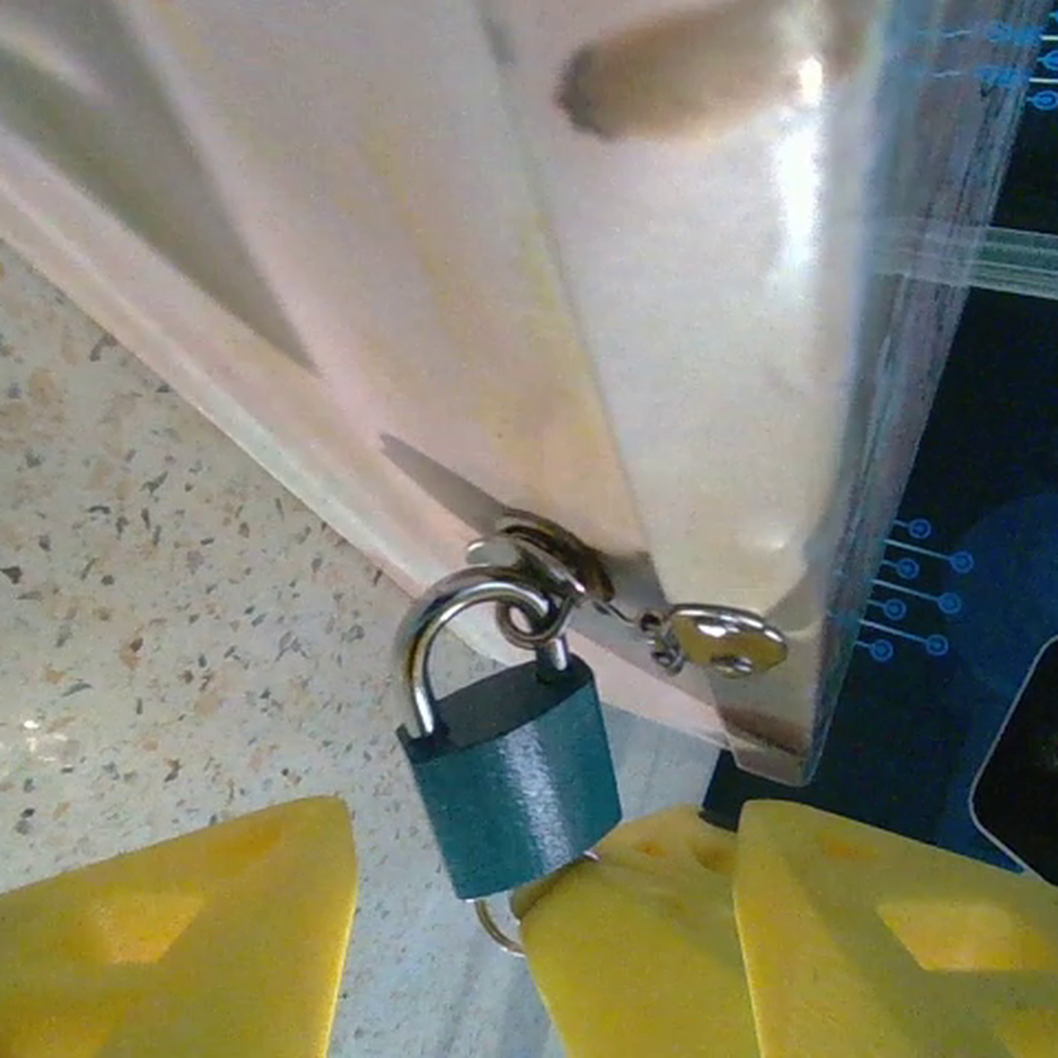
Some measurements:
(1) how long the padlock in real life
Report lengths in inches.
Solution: 1.5 inches
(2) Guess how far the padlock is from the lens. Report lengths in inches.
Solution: 4.1 inches
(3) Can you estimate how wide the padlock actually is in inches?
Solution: 1.0 inches
